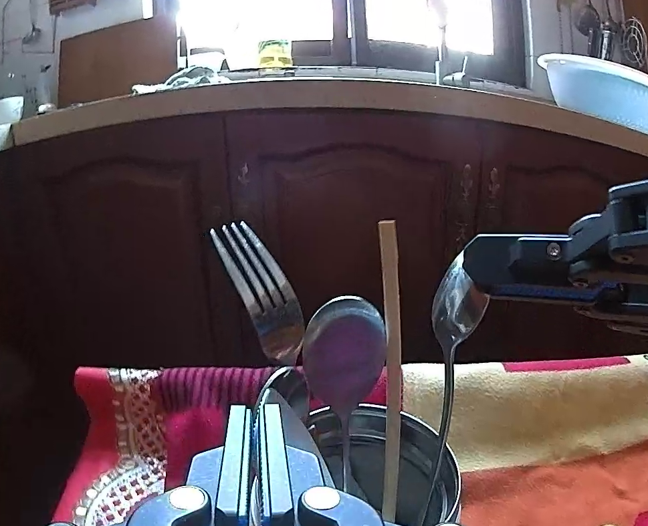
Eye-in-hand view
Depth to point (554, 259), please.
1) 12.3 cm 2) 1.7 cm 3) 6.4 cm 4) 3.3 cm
1
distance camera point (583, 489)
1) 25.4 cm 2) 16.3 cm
1
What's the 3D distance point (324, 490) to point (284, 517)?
1.2 cm
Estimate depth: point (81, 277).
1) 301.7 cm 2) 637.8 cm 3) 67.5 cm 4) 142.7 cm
3
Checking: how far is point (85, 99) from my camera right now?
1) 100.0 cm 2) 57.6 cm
1
